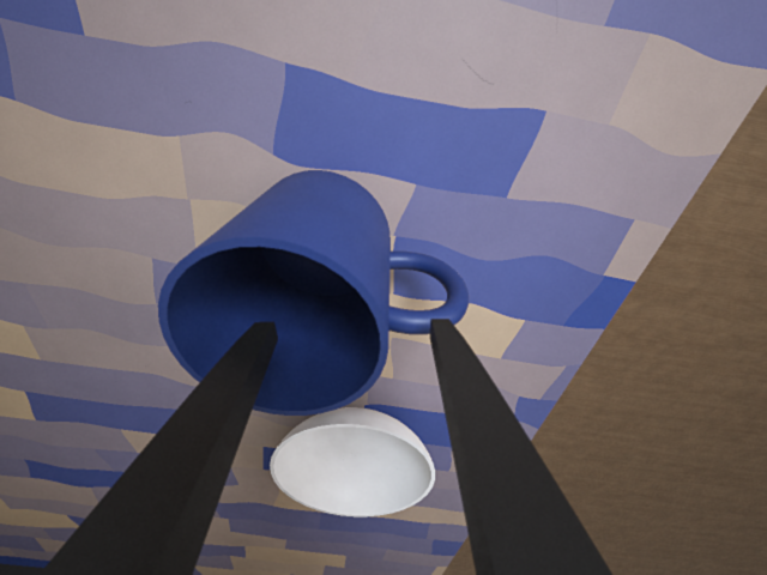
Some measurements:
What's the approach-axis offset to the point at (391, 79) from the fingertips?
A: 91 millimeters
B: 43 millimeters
A: 91 millimeters
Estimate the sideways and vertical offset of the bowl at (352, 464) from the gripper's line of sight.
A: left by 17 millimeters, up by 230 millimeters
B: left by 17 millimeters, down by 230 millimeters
B: left by 17 millimeters, down by 230 millimeters
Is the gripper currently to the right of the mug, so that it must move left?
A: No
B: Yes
B: Yes
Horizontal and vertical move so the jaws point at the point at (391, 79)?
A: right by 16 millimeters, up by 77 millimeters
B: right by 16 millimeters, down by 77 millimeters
A: right by 16 millimeters, up by 77 millimeters
